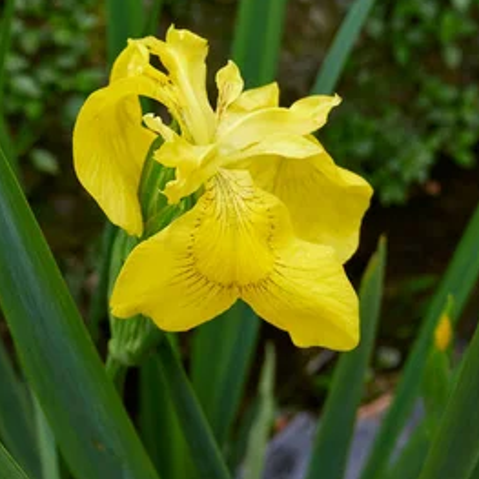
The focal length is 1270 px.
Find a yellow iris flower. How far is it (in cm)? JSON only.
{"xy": [237, 192], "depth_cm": 35.6}
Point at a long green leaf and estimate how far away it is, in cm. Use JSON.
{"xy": [328, 461], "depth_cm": 51.4}
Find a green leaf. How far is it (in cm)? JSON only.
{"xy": [91, 414], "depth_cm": 36.5}
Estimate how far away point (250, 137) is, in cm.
36.4
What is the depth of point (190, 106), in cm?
37.3
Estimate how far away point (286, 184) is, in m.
0.378
